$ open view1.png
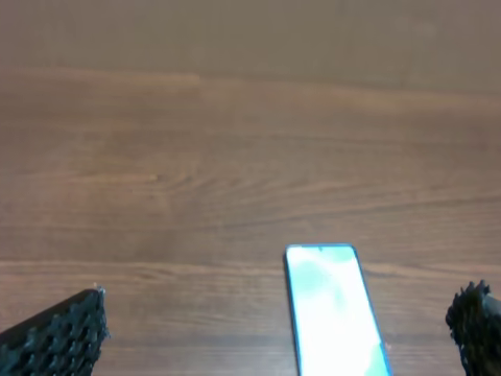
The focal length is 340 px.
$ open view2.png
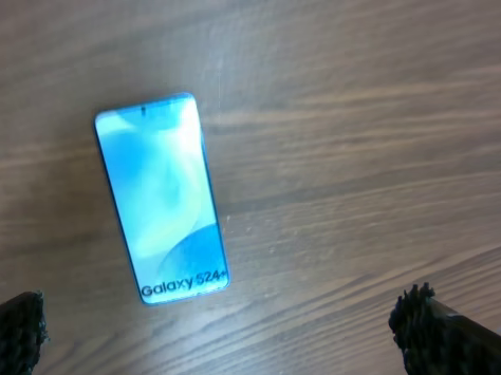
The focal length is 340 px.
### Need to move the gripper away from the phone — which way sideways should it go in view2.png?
Right

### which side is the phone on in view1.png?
Right

